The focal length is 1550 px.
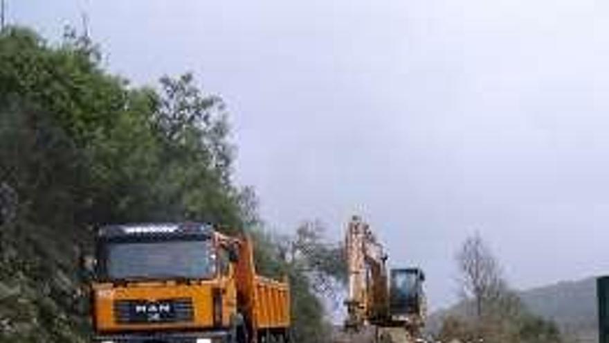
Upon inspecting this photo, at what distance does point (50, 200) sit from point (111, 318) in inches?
697

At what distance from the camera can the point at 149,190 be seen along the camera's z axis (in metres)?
52.0

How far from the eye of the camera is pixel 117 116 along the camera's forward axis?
165ft

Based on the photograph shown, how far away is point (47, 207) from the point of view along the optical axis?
49.3m

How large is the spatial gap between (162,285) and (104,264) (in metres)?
1.24

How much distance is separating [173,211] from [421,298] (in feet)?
30.6

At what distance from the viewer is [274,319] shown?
39.3 meters

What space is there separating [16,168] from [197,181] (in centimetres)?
1317

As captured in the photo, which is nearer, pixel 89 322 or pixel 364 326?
pixel 89 322

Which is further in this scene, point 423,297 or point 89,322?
point 423,297

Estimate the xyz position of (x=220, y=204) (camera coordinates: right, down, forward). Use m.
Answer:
(-3.27, 1.29, 60.53)

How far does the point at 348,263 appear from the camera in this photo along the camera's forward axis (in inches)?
1937

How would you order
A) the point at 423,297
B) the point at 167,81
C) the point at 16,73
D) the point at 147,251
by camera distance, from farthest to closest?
the point at 167,81 > the point at 423,297 > the point at 16,73 > the point at 147,251

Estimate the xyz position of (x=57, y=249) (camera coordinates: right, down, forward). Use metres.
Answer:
(-7.63, 2.42, 48.09)

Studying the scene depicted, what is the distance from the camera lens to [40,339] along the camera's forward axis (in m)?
37.8

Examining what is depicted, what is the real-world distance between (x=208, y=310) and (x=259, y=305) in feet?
15.1

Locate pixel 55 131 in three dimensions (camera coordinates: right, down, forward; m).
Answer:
(-7.64, -1.23, 47.75)

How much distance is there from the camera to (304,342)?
210 feet

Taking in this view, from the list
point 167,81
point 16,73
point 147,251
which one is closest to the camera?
point 147,251

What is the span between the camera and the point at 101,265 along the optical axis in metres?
31.6

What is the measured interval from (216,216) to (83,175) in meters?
11.2

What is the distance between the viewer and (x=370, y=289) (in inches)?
2045

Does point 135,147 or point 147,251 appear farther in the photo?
point 135,147
